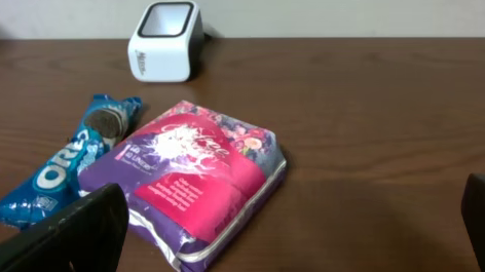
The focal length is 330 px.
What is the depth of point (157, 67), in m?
0.468
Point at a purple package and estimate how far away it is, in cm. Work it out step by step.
Location: (195, 167)
Opposite edges: (136, 231), (230, 117)
Apparent size = sqrt((230 - 136)^2 + (231 - 117)^2) = 148 px
Actual size: about 12.0 cm
Depth = focal length * actual size / apparent size = 330 * 12.0 / 148 = 26.8 cm
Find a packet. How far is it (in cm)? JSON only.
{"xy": [47, 192], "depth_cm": 27.6}
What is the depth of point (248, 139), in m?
0.288
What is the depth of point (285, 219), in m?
0.281
